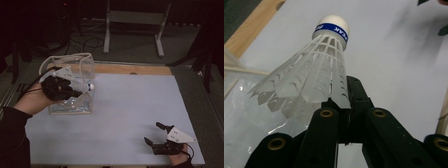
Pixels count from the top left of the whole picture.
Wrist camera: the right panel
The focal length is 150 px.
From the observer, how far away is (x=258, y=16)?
478 mm

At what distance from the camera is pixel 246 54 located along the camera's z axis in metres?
0.40

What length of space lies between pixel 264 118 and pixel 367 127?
321mm

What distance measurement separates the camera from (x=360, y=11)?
44.2 centimetres

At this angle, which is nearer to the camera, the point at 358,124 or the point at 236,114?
the point at 358,124

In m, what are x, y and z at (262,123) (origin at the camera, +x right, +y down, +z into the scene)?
(-0.164, 0.088, 0.330)

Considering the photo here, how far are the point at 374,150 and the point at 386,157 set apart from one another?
13 millimetres

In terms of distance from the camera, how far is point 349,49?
39.7 centimetres

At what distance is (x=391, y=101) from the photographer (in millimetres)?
345

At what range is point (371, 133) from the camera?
0.220 ft

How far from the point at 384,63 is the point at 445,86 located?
0.14 meters

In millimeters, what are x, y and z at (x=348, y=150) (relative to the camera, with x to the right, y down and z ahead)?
(24, 136, 308)

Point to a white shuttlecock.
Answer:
[316, 75]

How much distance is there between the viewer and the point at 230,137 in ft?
1.05

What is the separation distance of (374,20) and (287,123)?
13.89 inches

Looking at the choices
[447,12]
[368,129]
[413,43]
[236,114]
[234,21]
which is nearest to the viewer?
[368,129]

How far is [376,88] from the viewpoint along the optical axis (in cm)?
35.6
